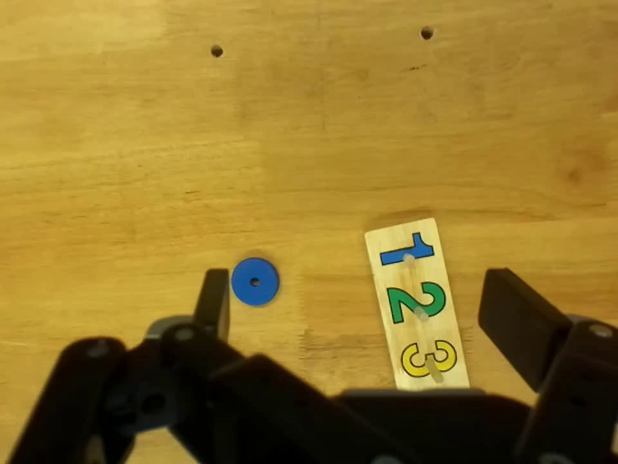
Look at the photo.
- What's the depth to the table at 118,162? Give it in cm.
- Roughly 38.2 cm
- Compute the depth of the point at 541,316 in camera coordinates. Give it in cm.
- Roughly 13.3 cm
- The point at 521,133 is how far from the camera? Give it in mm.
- Roughly 367 mm
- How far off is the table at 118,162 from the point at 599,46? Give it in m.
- Roughly 0.377 m
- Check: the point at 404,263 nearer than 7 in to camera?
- No
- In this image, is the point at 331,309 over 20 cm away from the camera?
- Yes
